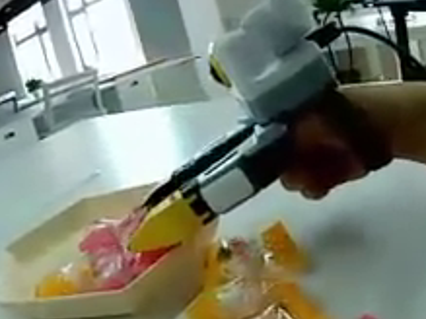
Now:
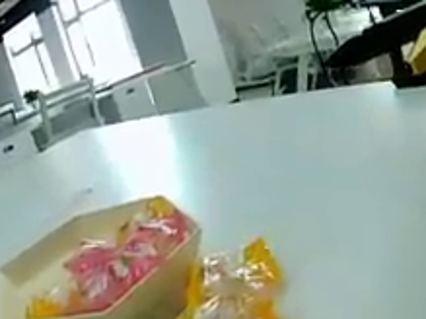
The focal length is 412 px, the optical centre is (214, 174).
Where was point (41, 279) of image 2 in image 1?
[50, 258]
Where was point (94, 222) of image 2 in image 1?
[103, 204]
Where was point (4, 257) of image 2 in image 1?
[10, 237]
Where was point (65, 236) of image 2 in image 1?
[73, 217]
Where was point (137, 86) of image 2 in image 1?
[140, 79]
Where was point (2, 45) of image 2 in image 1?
[6, 33]
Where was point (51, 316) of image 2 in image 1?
[62, 294]
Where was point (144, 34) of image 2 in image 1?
[150, 27]
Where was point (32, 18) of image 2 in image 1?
[37, 7]
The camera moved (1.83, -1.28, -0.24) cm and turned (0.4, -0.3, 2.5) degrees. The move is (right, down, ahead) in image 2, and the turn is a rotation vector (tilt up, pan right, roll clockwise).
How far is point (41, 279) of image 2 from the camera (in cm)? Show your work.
In image 1: (50, 258)
Lens distortion: too large to triangulate
Estimated depth ~ 38.6 cm
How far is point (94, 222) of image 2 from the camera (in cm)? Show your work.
In image 1: (103, 204)
Lens distortion: too large to triangulate
Estimated depth ~ 44.5 cm
